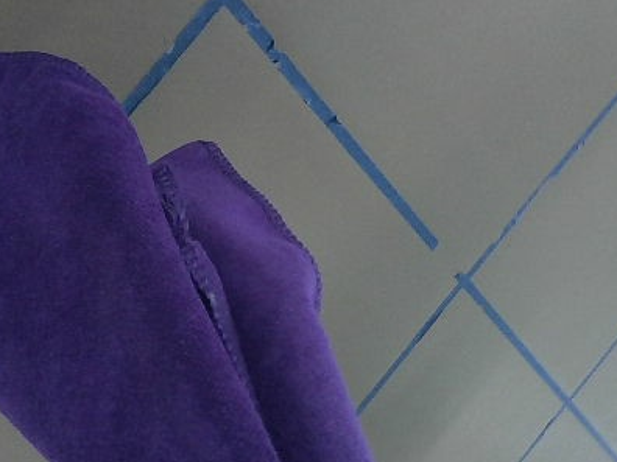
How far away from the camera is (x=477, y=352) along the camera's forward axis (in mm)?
649

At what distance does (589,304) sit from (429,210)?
0.329m

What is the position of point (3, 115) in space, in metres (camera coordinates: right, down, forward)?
(-0.098, -0.037, 0.230)

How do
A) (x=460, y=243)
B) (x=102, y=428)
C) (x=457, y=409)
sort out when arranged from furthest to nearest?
(x=457, y=409), (x=460, y=243), (x=102, y=428)

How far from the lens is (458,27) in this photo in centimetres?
52.8

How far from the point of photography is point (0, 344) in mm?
207

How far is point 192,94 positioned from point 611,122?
0.495m

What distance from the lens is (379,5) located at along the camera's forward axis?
0.469m

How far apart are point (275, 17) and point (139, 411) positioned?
0.289 meters

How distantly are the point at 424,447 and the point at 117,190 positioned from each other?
1.600 feet

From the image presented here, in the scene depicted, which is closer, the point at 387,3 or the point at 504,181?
the point at 387,3

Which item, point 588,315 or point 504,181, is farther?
point 588,315

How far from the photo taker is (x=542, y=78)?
621 mm

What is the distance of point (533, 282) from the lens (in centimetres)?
69.0

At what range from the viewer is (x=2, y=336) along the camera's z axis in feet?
0.679

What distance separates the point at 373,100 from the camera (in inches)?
19.03

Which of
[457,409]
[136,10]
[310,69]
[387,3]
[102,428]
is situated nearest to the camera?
[102,428]

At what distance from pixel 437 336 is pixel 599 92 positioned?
0.951 ft

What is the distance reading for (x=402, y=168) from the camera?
521 mm

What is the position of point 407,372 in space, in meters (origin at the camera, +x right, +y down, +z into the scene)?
(0.079, 0.113, 0.581)

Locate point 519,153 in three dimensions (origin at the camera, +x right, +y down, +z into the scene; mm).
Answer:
(176, -65, 622)

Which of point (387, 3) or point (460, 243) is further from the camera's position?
point (460, 243)

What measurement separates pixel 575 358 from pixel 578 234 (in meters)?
0.152
